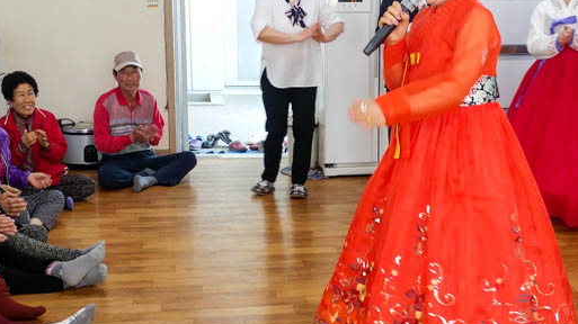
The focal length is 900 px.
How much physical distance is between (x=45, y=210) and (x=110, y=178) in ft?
2.96

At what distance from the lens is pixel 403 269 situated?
257cm

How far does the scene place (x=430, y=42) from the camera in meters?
2.63

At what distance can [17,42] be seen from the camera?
6488mm

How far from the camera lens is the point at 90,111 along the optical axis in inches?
261

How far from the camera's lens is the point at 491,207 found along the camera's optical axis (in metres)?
2.53

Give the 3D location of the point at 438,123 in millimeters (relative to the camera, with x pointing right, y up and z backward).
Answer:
(440, 114, -2630)

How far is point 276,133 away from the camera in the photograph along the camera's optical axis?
221 inches

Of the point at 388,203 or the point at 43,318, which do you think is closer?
the point at 388,203

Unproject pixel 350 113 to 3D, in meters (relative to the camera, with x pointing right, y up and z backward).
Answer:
(0.17, 0.14, -2.50)

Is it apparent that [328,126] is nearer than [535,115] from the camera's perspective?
No

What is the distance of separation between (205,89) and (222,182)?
3938 mm

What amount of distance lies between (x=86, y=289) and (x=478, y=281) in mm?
1931

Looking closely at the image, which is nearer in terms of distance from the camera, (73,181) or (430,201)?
(430,201)

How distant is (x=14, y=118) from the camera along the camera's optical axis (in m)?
5.08

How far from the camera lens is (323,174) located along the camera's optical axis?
6122 millimetres

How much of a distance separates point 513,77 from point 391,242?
3.87 meters

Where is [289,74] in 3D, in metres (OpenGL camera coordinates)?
(0.00, 0.53, -5.56)

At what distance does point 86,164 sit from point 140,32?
1.04 m

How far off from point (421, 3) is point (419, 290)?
0.93m

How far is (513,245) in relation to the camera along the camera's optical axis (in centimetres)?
255

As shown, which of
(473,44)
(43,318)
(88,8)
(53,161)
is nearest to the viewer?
(473,44)

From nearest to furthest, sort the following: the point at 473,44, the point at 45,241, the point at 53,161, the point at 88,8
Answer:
the point at 473,44 → the point at 45,241 → the point at 53,161 → the point at 88,8
